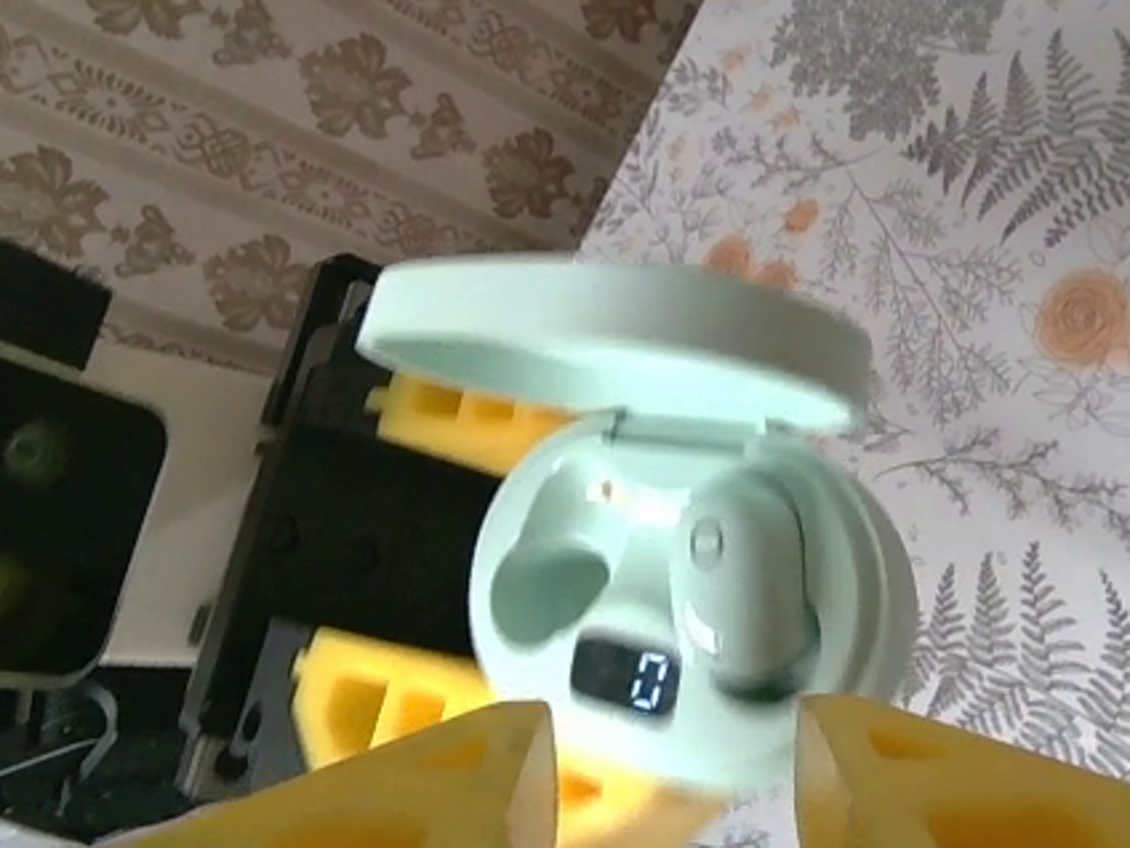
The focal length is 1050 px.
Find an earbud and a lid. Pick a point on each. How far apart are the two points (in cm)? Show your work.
Earbud: pixel (742, 604), depth: about 10.8 cm
Lid: pixel (683, 342), depth: about 9.0 cm
Offset across the image: about 2.8 cm
Depth offset = 10.8 - 9.0 = 1.8 cm
Total distance = sqrt(offset across the image^2 + depth offset^2) = sqrt(2.8^2 + 1.8^2) = 3.3 cm
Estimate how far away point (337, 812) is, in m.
0.071
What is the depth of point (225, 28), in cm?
60.8
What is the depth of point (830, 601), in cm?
10.9
